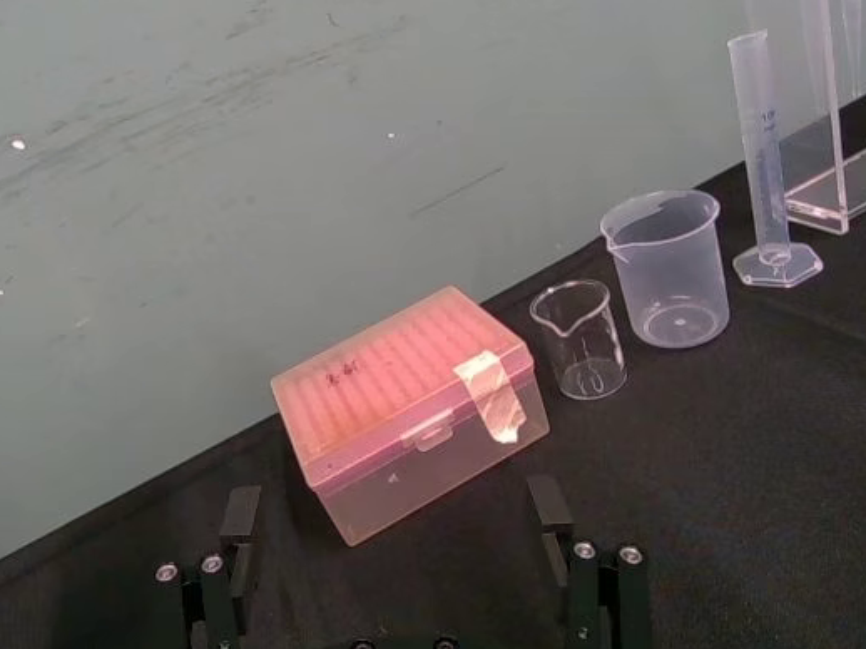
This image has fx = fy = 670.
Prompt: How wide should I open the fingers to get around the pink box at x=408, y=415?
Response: About 12.0 centimeters, judging by the image.

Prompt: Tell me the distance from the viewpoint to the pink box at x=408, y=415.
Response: Approximately 31.2 centimeters.

